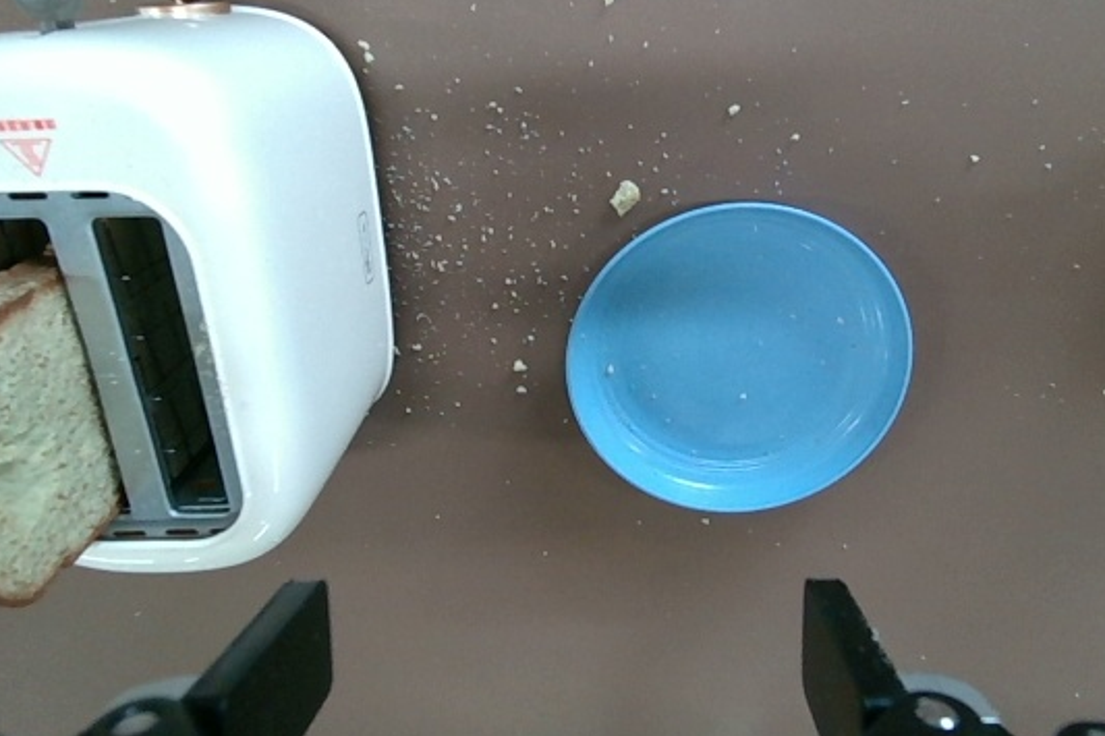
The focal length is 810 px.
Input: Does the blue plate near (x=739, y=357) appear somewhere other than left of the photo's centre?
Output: yes
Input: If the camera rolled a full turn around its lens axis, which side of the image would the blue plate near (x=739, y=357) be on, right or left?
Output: right
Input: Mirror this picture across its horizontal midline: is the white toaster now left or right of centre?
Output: left
